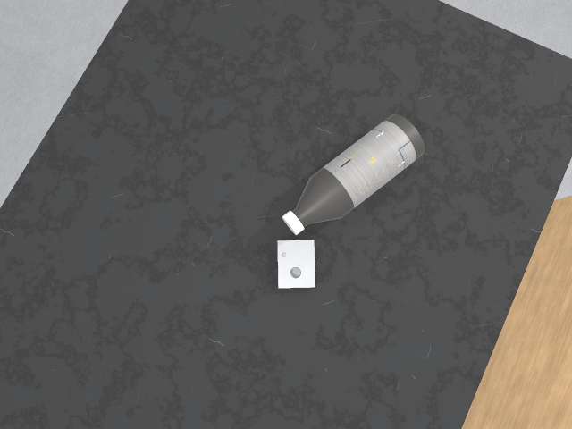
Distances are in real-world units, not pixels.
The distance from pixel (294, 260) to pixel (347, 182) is 12.3 cm.
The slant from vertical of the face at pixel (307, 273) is 90°.
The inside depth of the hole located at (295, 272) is 1.0 cm.
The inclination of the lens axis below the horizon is 81°.
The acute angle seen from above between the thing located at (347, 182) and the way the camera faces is 52°.
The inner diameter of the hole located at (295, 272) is 1.4 cm.
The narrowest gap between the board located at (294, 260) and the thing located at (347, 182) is 1.3 cm.
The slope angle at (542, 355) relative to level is 90°.
